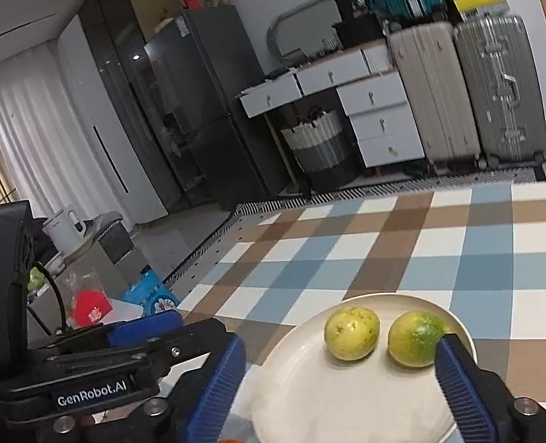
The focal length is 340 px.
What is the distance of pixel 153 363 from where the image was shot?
15.7 centimetres

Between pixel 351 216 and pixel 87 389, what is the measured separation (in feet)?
1.690

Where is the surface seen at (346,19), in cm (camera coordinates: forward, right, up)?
(150.2, 32.3, 105.6)

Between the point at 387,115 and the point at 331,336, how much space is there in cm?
158.7

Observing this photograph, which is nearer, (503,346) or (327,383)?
(503,346)

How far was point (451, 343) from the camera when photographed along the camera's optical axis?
0.097 metres

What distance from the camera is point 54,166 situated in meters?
2.989

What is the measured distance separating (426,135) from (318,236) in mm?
1304

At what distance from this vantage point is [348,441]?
0.223m

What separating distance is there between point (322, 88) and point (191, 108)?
1.002 metres

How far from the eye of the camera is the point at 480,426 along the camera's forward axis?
63 mm

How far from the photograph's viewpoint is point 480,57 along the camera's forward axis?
46.83 inches

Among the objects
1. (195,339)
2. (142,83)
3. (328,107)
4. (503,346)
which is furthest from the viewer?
(142,83)

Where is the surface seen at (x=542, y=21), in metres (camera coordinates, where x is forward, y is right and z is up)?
(1.219, 1.424, 1.222)

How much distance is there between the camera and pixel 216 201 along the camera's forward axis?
9.429ft

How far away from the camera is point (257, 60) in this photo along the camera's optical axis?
7.722 ft

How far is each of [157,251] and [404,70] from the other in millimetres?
2259

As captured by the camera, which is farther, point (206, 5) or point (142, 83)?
point (142, 83)

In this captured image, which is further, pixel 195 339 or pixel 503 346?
pixel 503 346

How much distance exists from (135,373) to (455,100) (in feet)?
5.511

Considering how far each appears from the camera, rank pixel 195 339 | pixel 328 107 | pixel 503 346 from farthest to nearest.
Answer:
pixel 328 107, pixel 503 346, pixel 195 339

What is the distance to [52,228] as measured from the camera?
1.408 m

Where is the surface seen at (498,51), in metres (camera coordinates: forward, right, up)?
(1.119, 0.934, 0.797)
